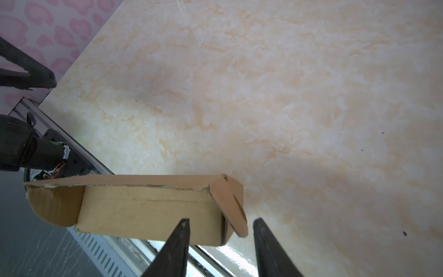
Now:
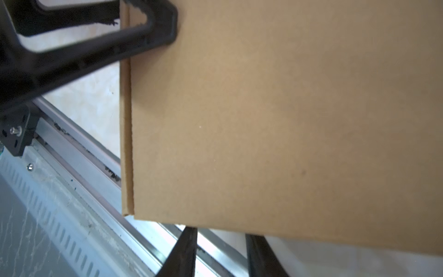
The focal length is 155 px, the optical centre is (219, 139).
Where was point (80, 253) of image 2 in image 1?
[105, 257]
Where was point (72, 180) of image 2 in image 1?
hidden
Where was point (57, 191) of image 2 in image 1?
hidden
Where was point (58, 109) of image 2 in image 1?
[106, 166]
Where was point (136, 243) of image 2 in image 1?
[145, 247]
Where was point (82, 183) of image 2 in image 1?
hidden
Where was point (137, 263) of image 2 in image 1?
[144, 259]
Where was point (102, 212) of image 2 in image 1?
hidden
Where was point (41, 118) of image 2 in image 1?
[91, 170]
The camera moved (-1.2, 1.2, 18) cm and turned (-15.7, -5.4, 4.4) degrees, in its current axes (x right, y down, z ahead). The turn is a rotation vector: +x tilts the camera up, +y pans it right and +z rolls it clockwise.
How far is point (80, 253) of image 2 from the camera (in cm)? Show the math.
Match in image 1: (105, 257)
Lens distortion: small, but non-square pixels can throw off triangulation
Depth ≈ 17.3 cm
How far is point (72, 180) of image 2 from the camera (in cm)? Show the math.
Match in image 1: hidden, so can't triangulate
Depth ≈ 18.7 cm
